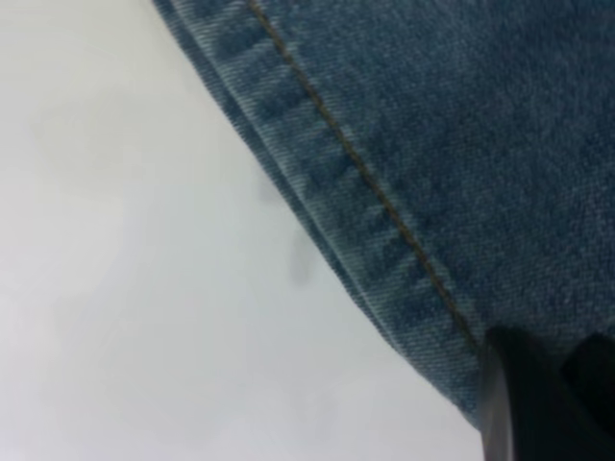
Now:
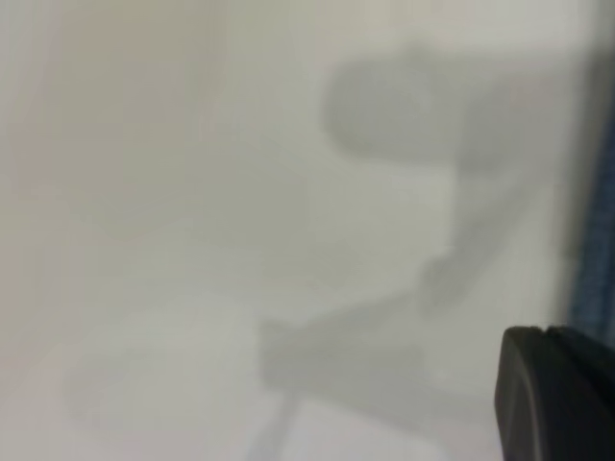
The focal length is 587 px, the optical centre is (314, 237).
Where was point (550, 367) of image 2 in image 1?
on the gripper
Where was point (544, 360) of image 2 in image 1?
on the gripper
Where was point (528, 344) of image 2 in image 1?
on the gripper
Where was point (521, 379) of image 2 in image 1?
on the gripper
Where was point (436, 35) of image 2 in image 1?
out of view
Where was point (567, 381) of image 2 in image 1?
on the gripper
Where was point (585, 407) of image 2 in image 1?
on the gripper
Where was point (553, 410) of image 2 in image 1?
on the gripper
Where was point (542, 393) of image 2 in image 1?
on the gripper
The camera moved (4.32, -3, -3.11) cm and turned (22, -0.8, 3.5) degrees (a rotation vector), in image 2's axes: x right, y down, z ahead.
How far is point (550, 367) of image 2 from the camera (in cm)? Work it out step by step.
Match in image 1: it moves with the camera, so can't triangulate
Depth by eye ≈ 10.9 cm
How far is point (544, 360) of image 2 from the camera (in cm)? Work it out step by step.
Match in image 1: it moves with the camera, so can't triangulate
Depth by eye ≈ 11.1 cm
